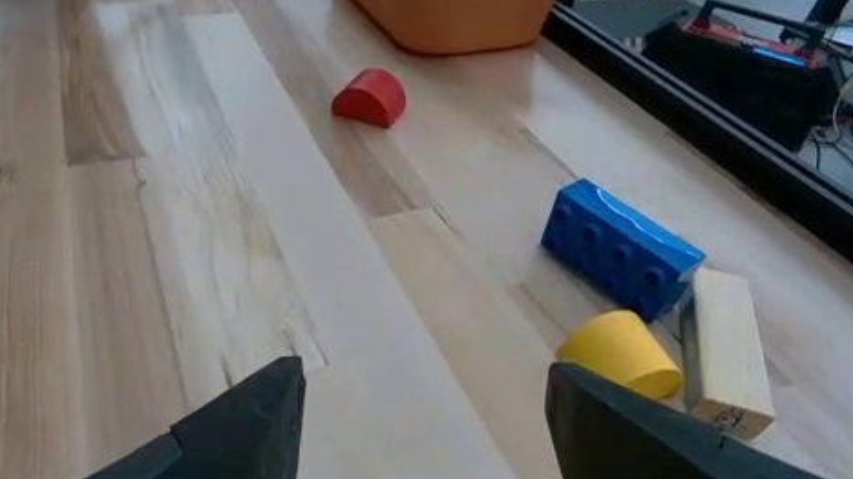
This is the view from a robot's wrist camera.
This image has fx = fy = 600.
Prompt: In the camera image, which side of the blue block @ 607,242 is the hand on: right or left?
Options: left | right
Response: left

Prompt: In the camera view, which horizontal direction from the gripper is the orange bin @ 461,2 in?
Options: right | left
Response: right

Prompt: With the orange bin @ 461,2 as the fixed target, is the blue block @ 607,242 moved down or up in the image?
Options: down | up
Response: up

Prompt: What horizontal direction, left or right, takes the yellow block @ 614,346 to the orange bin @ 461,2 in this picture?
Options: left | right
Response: left

